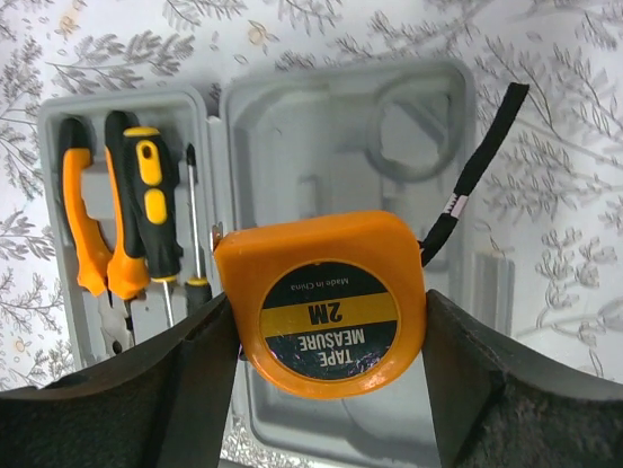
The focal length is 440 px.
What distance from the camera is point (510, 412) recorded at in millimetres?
71

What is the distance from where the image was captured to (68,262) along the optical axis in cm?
28.2

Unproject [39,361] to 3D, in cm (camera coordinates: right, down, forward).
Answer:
(-21.1, 9.9, 34.8)

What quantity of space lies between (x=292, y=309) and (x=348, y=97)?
0.401 ft

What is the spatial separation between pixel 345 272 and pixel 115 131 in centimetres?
18.5

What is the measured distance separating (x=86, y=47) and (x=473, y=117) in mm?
235

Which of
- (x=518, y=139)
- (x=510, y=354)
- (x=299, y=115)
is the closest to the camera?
(x=510, y=354)

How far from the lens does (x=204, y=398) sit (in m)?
0.106

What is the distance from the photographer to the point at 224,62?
243 mm

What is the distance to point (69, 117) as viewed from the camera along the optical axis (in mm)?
266

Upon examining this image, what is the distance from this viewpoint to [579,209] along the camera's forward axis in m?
0.189

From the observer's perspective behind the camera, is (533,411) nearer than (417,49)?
Yes

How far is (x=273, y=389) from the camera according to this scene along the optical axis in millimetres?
265

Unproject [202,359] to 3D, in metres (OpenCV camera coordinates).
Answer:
(-0.026, 0.030, 0.105)

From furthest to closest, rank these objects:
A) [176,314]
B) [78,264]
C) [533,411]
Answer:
1. [78,264]
2. [176,314]
3. [533,411]

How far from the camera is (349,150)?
0.703 feet

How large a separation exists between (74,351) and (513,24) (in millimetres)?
313

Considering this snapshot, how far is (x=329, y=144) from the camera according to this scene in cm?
22.1

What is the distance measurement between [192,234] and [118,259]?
51 millimetres

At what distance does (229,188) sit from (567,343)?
18.1 cm

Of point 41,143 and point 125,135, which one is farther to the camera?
point 41,143

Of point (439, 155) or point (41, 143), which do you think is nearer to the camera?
point (439, 155)

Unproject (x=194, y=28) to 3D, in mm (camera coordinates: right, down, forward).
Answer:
(-64, -112, 247)
